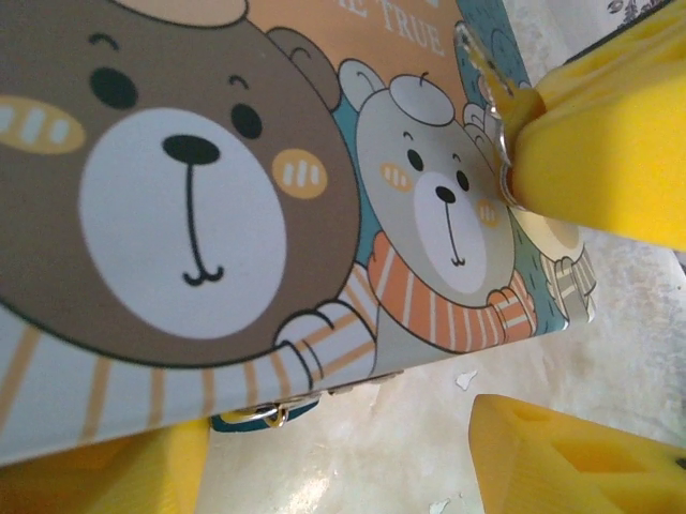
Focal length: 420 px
1. If I'm looking through this camera, how far away is the spot at (462, 175)? No need to be exact.
About 8cm.
2. What's nearer the camera in this picture, the spot at (390, 53) or the spot at (371, 389)?
It looks like the spot at (390, 53) is nearer.
3. What's the depth to the spot at (274, 227)? No need to be exact.
Around 5cm.
4. Of the two, the spot at (492, 364) and the spot at (122, 183), which one is farther back?
the spot at (492, 364)
